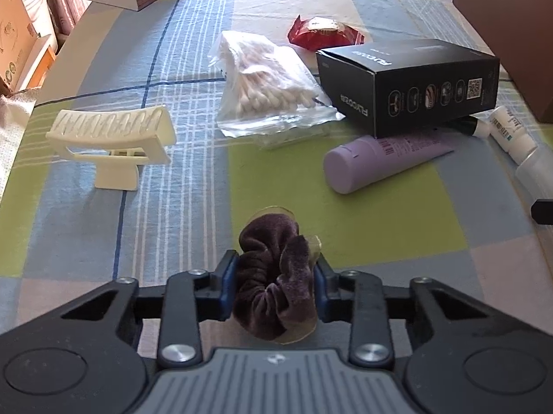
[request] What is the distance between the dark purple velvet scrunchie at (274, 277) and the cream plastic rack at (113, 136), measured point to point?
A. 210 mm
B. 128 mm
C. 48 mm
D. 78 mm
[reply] B
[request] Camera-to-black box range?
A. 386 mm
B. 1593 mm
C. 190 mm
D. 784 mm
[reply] C
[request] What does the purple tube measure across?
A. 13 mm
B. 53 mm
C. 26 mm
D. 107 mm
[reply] C
